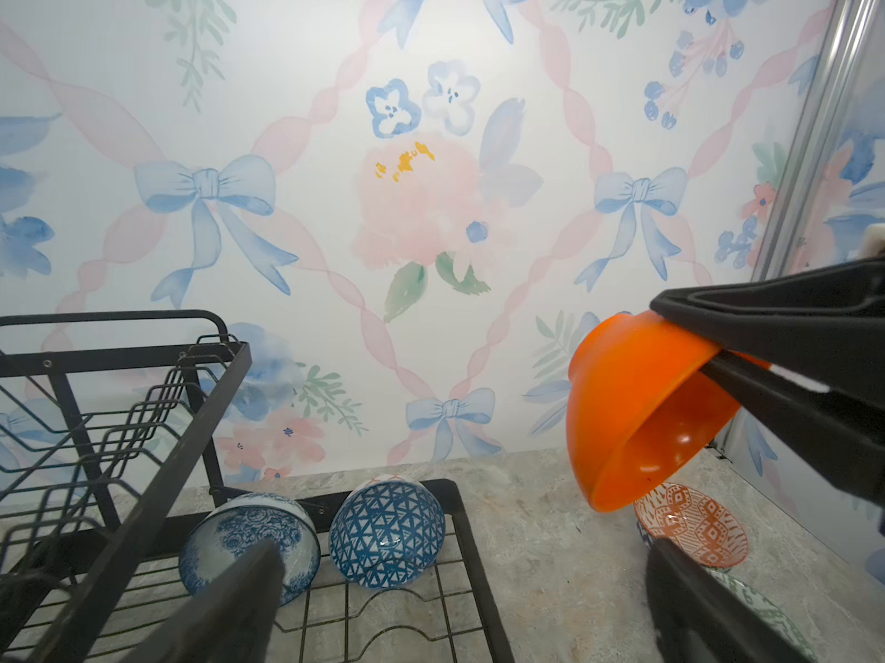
Question: Suppose the picture is rotated 270 degrees clockwise. Is the orange bowl at 646,410 then in the top or bottom half?
Answer: top

Question: If the camera swivels sideways, in which direction, right or left, is the orange bowl at 646,410 lost before it is ever centred?
Answer: left

